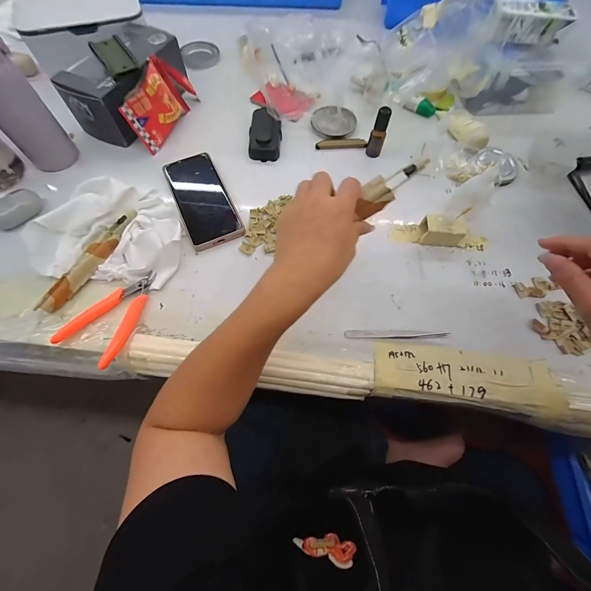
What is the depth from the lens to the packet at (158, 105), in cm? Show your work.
Edges: (182, 74), (138, 138)
True size parallel to the image plane ≈ 12.5 cm
Apparent size = √((182 - 138)² + (138 - 74)²) = 78 px
Focal length ≈ 290 px
Depth = focal length × true size / apparent size = 290 × 12.5 / 78 = 46.5 cm
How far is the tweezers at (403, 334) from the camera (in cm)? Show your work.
Edges: (344, 334), (446, 336)
True size parallel to the image plane ≈ 12.7 cm
Apparent size = √((446 - 344)² + (336 - 334)²) = 102 px
Depth = focal length × true size / apparent size = 290 × 12.7 / 102 = 36.1 cm
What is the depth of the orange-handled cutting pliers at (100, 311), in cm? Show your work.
Edges: (61, 341), (149, 272)
True size parallel to the image plane ≈ 13.6 cm
Apparent size = √((149 - 61)² + (341 - 272)²) = 112 px
Depth = focal length × true size / apparent size = 290 × 13.6 / 112 = 35.2 cm
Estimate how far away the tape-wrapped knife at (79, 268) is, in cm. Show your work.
Edges: (134, 211), (45, 311)
True size parallel to the image plane ≈ 17.3 cm
Apparent size = √((134 - 45)² + (311 - 211)²) = 134 px
Depth = focal length × true size / apparent size = 290 × 17.3 / 134 = 37.4 cm
